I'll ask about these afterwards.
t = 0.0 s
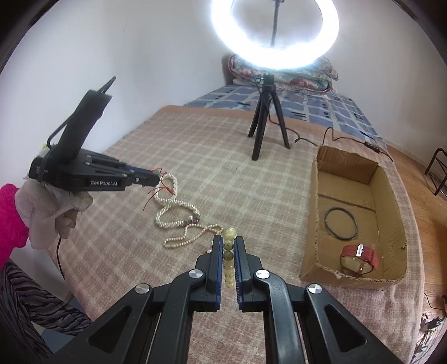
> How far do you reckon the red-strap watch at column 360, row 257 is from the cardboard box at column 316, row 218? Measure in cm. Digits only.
8.2
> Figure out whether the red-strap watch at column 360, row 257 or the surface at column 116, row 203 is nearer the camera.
red-strap watch at column 360, row 257
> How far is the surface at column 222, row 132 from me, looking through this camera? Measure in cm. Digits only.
49.2
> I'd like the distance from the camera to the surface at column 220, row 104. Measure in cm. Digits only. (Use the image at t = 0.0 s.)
72.3
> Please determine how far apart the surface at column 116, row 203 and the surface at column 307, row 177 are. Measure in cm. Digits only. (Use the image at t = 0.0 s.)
41.4
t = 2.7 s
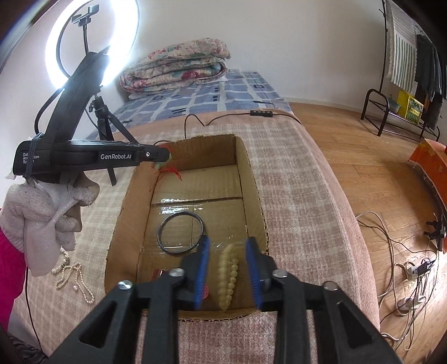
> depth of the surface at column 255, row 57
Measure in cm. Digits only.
113.4
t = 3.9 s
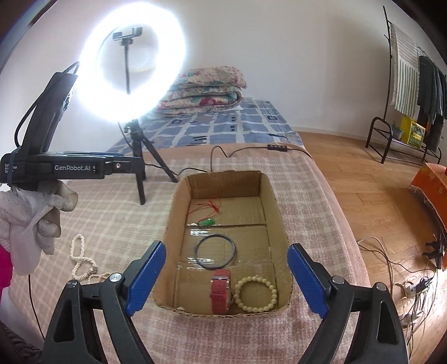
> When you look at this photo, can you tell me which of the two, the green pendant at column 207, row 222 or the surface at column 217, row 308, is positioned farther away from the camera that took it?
green pendant at column 207, row 222
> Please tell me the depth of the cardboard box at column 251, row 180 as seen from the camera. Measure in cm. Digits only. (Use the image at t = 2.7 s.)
21.9
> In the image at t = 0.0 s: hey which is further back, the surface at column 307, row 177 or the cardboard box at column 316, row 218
surface at column 307, row 177
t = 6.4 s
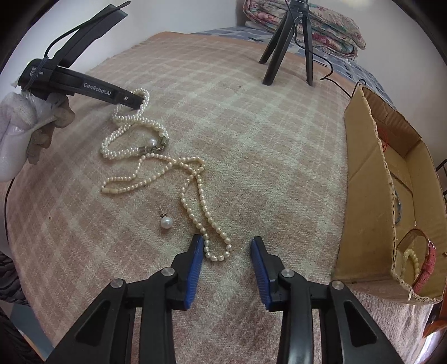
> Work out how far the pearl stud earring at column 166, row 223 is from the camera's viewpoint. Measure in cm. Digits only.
11.8
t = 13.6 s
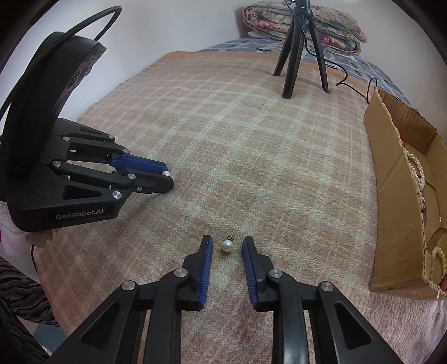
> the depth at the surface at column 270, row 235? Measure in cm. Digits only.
12.5
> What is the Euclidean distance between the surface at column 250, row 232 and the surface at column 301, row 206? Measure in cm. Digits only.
4.8
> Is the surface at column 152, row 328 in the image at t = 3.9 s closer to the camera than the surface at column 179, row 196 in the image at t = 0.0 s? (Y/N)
Y
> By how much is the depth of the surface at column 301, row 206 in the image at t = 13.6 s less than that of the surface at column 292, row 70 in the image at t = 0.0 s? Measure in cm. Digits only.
70.7
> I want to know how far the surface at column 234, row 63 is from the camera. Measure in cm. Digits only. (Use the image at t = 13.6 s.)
33.9
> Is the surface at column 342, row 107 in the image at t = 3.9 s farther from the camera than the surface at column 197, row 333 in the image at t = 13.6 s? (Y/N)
Y
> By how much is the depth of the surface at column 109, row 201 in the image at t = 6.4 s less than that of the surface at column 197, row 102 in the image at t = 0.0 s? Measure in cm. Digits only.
69.5
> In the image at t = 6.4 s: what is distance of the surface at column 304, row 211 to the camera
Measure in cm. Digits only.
12.9
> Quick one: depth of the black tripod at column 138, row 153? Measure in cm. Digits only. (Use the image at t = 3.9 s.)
36.2
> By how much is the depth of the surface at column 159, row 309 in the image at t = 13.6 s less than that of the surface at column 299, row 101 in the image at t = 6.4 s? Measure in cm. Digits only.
15.5
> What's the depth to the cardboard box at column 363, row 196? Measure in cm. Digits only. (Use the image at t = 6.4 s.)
10.3
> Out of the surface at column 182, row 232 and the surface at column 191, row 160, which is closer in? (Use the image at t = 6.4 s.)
surface at column 182, row 232
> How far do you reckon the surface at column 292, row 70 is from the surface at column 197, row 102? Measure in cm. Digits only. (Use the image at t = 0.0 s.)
66.3
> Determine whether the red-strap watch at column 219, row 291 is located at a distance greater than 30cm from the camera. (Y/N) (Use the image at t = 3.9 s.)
N
